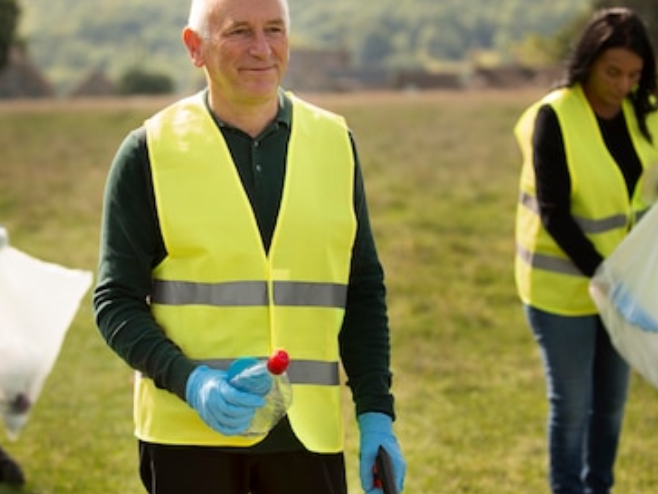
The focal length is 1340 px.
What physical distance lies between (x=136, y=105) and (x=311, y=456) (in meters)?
41.3

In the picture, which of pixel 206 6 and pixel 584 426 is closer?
pixel 206 6

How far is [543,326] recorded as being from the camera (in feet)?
17.5

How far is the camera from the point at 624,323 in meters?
5.27

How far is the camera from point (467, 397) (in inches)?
328

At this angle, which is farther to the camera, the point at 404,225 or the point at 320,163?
the point at 404,225

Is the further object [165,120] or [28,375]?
[28,375]

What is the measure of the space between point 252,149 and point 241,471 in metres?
0.79

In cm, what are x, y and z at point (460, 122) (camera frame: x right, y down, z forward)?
(301, -287, 3089)

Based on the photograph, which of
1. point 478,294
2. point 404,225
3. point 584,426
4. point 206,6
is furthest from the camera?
point 404,225

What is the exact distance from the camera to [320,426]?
130 inches

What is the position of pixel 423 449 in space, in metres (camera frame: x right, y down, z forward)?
(0.51, 1.08, 7.25)

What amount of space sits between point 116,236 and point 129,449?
4293 mm

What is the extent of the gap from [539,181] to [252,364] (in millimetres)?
2476

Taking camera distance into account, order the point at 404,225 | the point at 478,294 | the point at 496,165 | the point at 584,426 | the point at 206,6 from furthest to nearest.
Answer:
the point at 496,165
the point at 404,225
the point at 478,294
the point at 584,426
the point at 206,6

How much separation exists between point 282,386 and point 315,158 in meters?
0.60

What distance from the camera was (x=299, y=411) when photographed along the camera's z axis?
128 inches

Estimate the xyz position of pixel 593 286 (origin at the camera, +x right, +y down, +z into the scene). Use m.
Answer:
(1.02, 0.15, 5.21)

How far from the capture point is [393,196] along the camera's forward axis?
1753cm

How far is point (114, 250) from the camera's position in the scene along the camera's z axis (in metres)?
3.23

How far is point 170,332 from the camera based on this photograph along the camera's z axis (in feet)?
10.7

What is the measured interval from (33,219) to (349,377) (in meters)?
13.9

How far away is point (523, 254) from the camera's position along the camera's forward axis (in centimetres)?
548
